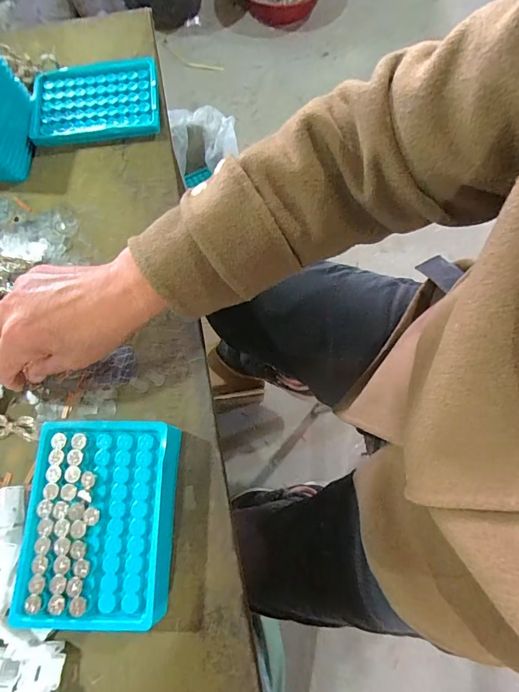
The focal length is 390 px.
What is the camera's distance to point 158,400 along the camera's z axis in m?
0.326

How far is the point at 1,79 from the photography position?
0.365 m

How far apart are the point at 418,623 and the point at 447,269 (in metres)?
0.368

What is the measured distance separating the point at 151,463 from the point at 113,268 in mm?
145

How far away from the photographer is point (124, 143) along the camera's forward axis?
0.402m

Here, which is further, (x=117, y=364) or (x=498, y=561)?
(x=117, y=364)

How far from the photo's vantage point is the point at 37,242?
1.206 feet

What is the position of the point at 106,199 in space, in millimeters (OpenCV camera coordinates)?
(-154, -147, 387)

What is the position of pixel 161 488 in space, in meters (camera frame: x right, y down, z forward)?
(-0.071, 0.104, 0.281)

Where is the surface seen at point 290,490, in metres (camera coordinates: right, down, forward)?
(0.071, 0.327, 0.875)

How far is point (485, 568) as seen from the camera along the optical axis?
0.200 metres

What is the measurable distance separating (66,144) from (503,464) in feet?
1.546

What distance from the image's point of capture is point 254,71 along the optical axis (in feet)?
4.558

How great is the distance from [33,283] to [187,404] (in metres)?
0.146

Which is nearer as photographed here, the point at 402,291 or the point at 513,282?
the point at 513,282

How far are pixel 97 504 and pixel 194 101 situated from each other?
4.555 feet

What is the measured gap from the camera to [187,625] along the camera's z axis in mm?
275

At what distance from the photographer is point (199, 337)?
0.342 meters

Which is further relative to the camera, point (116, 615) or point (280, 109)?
point (280, 109)

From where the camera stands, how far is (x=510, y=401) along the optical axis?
0.643 ft

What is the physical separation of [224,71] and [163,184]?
4.260ft

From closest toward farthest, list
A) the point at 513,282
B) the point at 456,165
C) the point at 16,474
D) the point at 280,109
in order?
1. the point at 513,282
2. the point at 456,165
3. the point at 16,474
4. the point at 280,109

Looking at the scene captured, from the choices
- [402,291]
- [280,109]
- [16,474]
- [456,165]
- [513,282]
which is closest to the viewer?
[513,282]
